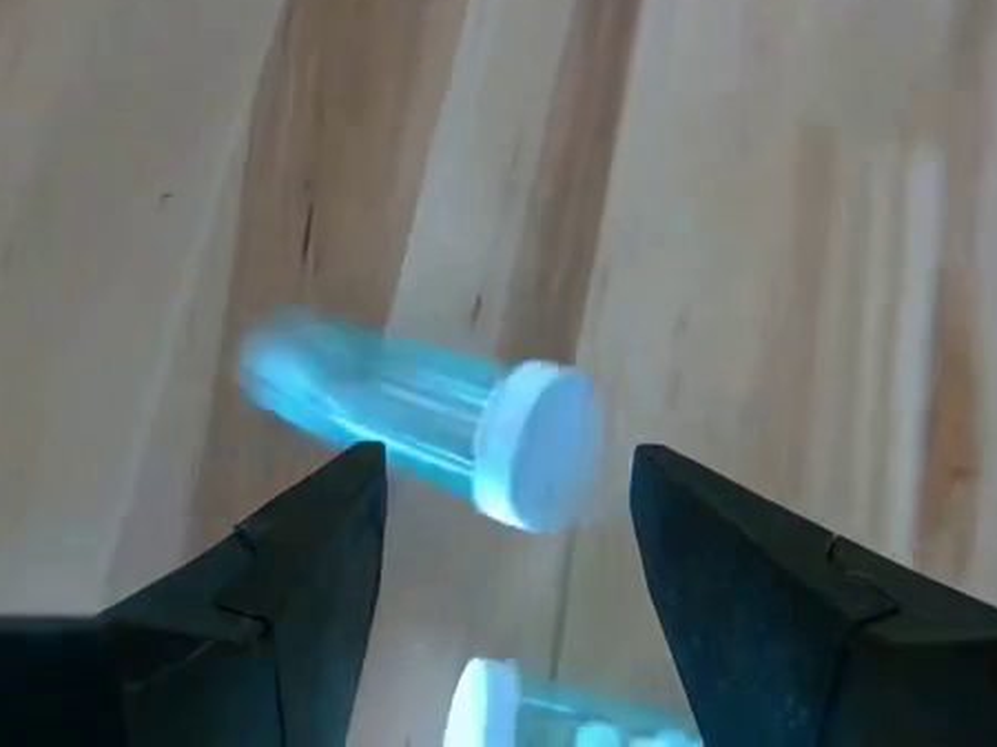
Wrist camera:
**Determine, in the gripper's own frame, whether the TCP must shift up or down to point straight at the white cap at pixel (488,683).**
down

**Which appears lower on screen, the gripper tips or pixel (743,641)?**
pixel (743,641)

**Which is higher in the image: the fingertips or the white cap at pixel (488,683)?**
the fingertips

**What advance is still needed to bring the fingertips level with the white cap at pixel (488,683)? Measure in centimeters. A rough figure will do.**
2

